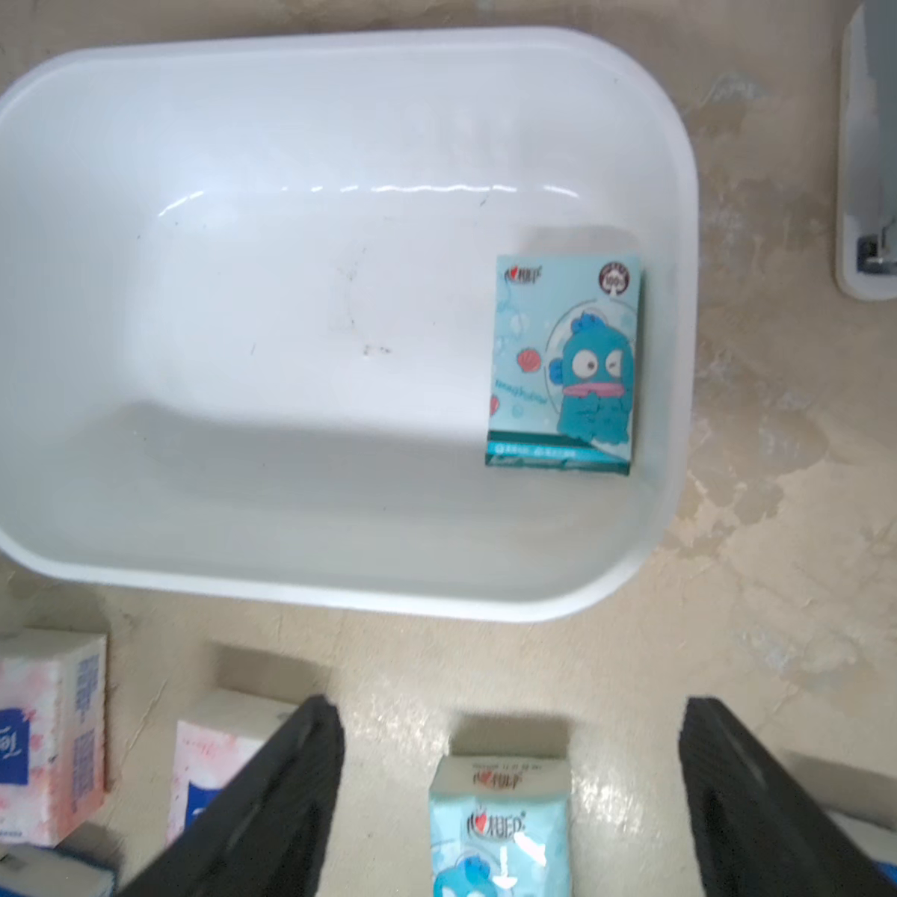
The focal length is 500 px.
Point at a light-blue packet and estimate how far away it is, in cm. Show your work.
Location: (497, 798)
Edges: (431, 826), (567, 826)
Span in the image = 567 - 431 = 136 px
Actual span ≈ 5.1 cm
Distance from the camera = focal length × actual span / span in the image = 500 × 5.1 / 136 = 18.8 cm
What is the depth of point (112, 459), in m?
0.221
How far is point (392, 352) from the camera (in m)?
0.220
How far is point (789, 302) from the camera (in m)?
0.204
